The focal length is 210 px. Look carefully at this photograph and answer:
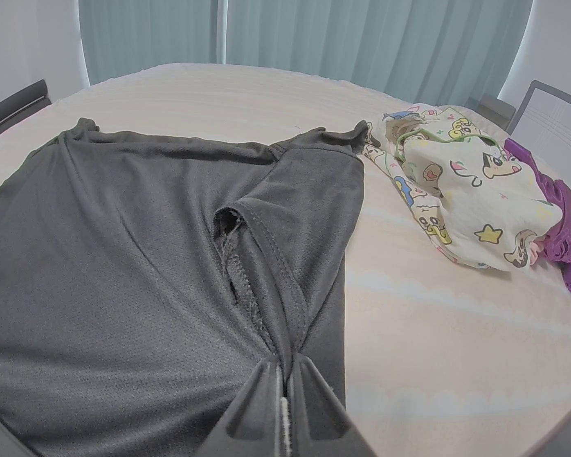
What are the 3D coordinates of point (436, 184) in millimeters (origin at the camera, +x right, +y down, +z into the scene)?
(159, -49, 195)

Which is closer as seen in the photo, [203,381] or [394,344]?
[203,381]

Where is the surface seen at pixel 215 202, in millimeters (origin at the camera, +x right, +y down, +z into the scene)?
(-52, -20, 154)

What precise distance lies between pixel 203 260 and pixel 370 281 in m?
0.109

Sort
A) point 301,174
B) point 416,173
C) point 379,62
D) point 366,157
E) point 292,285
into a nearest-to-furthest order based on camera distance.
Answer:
point 292,285
point 301,174
point 416,173
point 366,157
point 379,62

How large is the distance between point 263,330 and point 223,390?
0.033 m

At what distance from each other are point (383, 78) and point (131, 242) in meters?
1.517

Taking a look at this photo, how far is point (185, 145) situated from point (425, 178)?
0.863ft

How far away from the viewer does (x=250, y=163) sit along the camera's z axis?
0.211 meters

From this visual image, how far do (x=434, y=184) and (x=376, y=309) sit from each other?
0.160 meters

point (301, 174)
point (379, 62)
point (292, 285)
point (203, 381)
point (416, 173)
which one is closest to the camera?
point (203, 381)

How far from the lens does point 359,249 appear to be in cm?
15.6

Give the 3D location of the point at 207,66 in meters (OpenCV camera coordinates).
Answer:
(-0.367, -0.789, 0.854)

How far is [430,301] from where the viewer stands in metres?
0.132

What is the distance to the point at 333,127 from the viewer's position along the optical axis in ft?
1.120

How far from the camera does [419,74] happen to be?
1.013 meters

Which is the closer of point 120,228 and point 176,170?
point 120,228

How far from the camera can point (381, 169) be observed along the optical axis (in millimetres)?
256

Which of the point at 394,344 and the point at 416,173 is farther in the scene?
the point at 416,173

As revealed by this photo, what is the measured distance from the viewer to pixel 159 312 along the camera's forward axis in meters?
0.093

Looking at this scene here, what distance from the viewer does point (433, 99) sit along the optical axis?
3.595ft

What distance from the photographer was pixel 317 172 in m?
0.175

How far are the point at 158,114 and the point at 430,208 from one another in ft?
1.404
